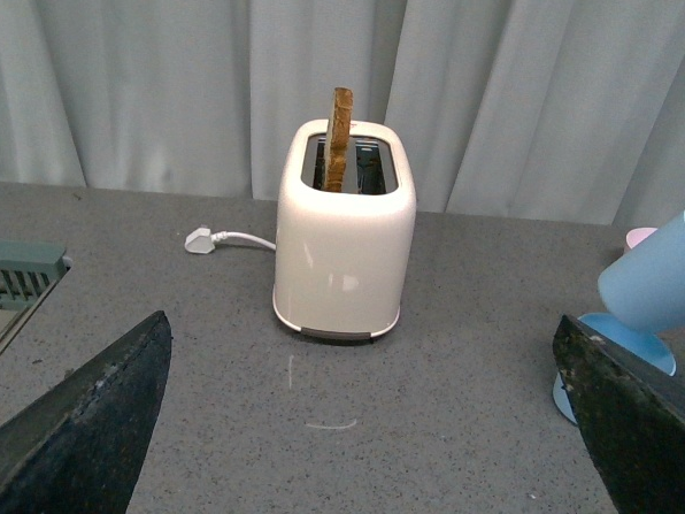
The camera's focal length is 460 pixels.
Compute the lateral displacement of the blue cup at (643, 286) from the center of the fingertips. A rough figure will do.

24 centimetres to the right

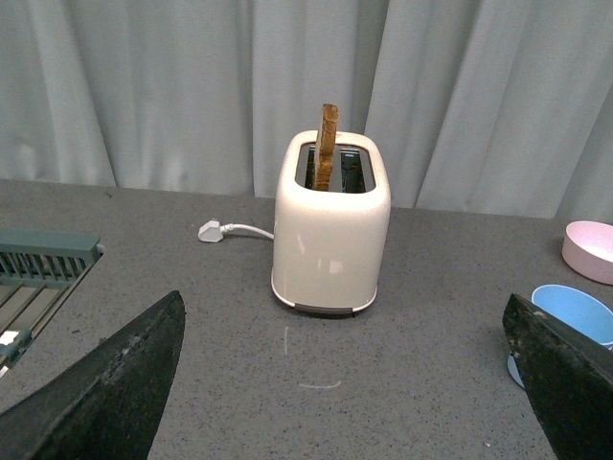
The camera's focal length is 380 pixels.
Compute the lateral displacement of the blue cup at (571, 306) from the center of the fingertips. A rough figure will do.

27 centimetres to the right

